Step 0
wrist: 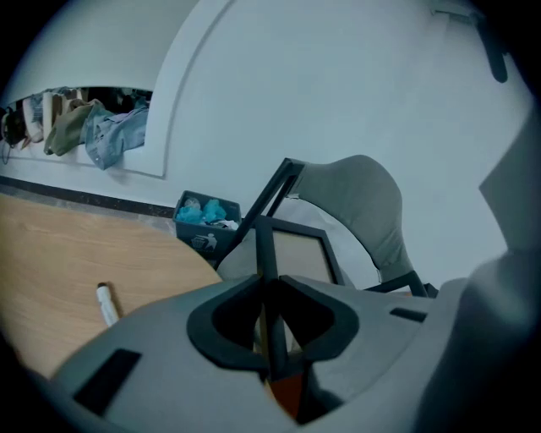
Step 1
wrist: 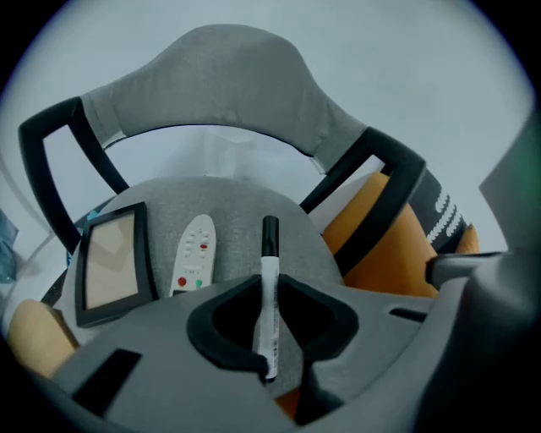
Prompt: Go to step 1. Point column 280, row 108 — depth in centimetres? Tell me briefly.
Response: Looks like 23.6 cm.

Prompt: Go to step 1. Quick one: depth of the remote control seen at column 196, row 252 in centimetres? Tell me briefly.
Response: About 12.1 cm.

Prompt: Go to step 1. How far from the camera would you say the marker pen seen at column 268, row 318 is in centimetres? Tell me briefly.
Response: About 9.4 cm from the camera.

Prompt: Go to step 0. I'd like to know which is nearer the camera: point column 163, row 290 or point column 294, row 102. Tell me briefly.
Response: Point column 163, row 290, it seems.

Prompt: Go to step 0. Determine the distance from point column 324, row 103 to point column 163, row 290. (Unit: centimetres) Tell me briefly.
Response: Around 77.1 cm, point to point.

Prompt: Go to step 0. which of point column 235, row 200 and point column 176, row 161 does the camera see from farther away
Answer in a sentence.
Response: I'd go with point column 235, row 200.

